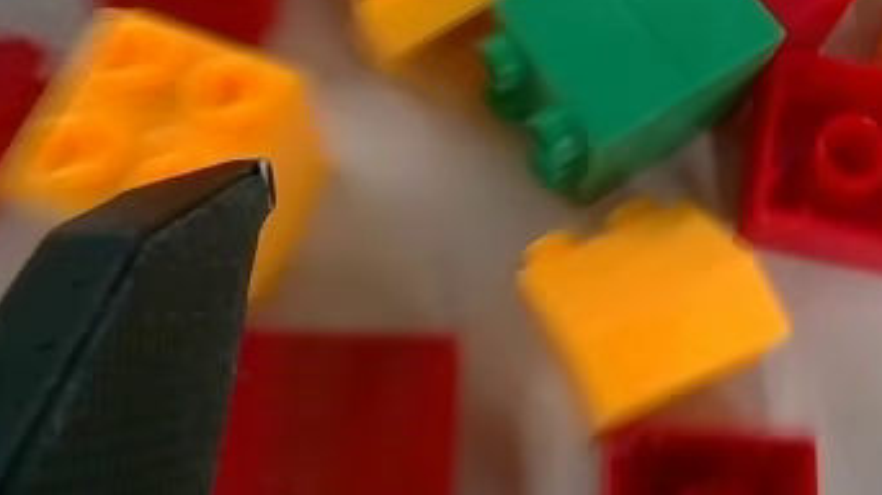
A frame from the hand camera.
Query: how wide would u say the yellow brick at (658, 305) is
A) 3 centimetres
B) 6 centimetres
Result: A)
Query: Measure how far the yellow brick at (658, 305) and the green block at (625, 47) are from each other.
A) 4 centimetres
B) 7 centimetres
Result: A)
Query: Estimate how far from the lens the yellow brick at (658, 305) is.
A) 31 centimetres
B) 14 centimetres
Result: B)
